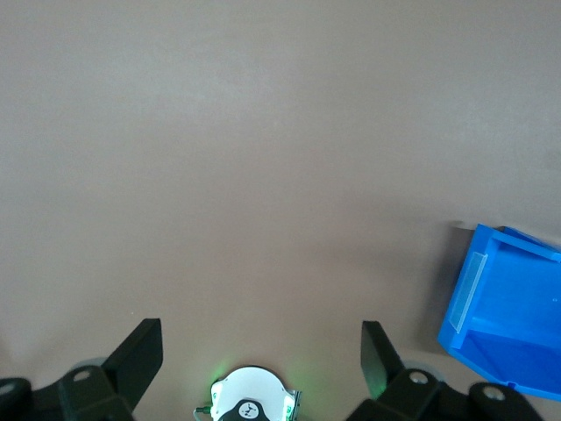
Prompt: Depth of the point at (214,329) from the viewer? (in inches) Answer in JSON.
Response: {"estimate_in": 28.5}

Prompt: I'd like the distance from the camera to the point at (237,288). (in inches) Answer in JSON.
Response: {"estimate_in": 27.6}

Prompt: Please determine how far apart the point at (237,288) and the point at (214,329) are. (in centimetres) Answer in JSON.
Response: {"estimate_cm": 10.9}

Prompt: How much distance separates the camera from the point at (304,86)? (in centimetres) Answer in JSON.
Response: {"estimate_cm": 61.2}

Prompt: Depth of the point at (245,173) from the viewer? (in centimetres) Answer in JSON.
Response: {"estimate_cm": 65.2}

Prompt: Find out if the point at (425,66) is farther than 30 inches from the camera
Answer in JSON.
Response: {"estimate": false}

